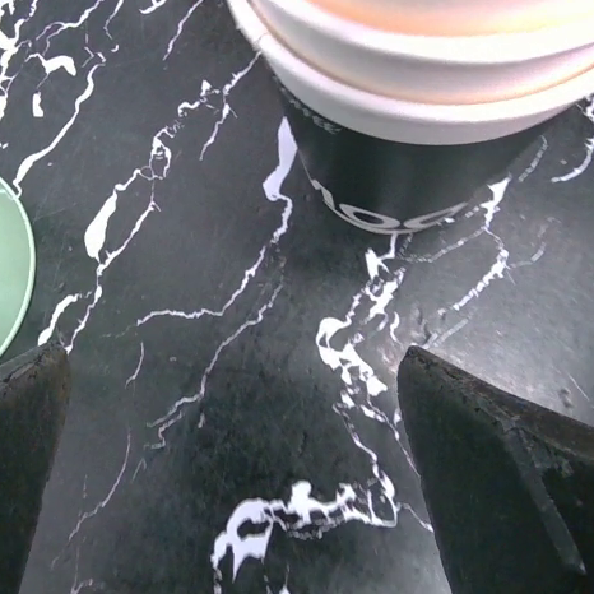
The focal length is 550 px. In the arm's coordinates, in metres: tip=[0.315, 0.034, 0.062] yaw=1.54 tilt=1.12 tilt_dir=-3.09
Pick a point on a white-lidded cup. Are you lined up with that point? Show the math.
White-lidded cup: at (418, 68)
Where the gripper would land, going straight down: (256, 374)
Gap right in the image ≈ 0.040 m
Gap up in the image ≈ 0.034 m
Image right, in the arm's axes = (cos(yaw), sin(yaw)) = (cos(1.54), sin(1.54)) = (0.031, 1.000)
Image up, in the arm's axes = (-sin(yaw), cos(yaw)) = (-1.000, 0.031)
Move = gap right · image right + gap up · image up = 0.040 · (0.031, 1.000) + 0.034 · (-1.000, 0.031) = (-0.033, 0.041) m
New position = tip + move = (0.315, 0.034) + (-0.033, 0.041) = (0.282, 0.075) m
Length of the move = √((-0.033)² + 0.041²) = 0.053 m
Lined up (within 0.02 m)? 0.053 ≥ 0.02, so no
